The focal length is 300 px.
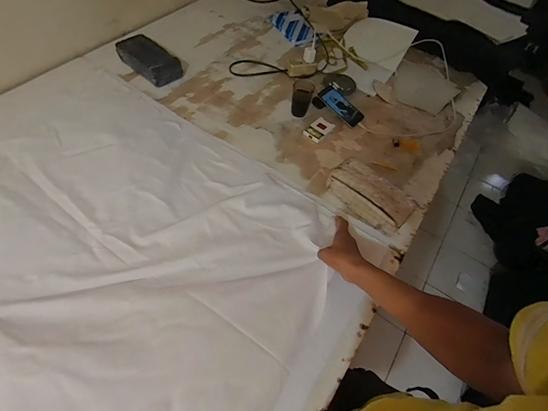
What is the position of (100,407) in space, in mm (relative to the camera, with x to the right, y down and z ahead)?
(-273, 319, 476)

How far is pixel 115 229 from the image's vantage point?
0.697 meters

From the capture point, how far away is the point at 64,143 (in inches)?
31.36

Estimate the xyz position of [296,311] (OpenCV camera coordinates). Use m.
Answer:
(0.046, 0.216, 0.616)

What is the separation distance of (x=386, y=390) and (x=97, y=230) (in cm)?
80.7

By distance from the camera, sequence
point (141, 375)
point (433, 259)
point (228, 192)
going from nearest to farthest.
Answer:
point (141, 375), point (228, 192), point (433, 259)

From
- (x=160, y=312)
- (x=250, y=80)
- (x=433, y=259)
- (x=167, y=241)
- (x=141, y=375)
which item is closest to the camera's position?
(x=141, y=375)

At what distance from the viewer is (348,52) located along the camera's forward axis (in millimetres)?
1164

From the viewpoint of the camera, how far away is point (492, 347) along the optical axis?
1.280ft

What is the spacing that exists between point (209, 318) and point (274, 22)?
120.7 centimetres

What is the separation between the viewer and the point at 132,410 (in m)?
0.477

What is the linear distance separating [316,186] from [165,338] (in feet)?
1.688

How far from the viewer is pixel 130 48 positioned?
3.303 ft

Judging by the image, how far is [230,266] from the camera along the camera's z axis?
2.207 ft

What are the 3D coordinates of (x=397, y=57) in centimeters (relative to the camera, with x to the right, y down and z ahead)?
(46.5, -55.7, 113.2)

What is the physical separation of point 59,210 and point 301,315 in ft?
1.984

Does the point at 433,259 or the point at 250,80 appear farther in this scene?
the point at 433,259

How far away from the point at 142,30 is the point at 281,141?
2.586 ft

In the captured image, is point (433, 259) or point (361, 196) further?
point (433, 259)

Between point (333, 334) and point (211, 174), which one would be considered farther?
point (211, 174)

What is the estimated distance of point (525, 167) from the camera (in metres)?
1.962

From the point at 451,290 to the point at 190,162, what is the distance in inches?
57.77

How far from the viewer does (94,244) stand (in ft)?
2.213
